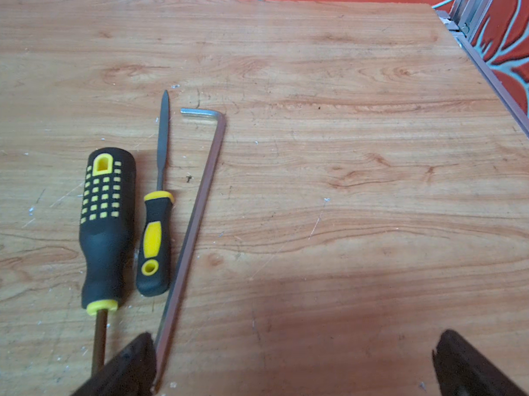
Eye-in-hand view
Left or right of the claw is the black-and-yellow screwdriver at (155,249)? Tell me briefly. For the black-and-yellow screwdriver at (155,249), it's left.
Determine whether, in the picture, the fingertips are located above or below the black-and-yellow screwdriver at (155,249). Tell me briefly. The fingertips appear below the black-and-yellow screwdriver at (155,249) in the picture.
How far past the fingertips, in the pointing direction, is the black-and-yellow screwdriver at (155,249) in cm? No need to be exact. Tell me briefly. Roughly 7 cm ahead of the tips.
